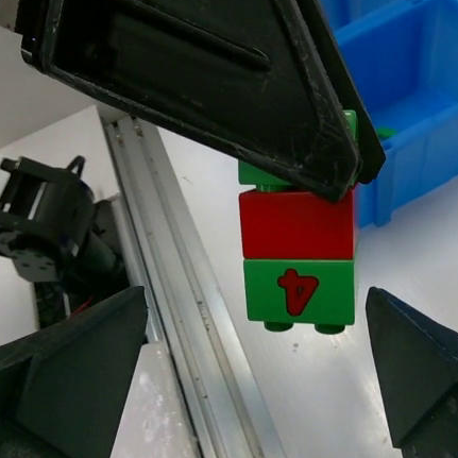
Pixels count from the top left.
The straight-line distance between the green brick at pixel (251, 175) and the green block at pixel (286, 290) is 3.5 cm.
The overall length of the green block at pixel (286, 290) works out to 3.2 cm.
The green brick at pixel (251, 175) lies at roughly 11.7 cm from the camera.
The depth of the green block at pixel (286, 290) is 12.3 cm.
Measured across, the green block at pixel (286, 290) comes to 1.9 cm.
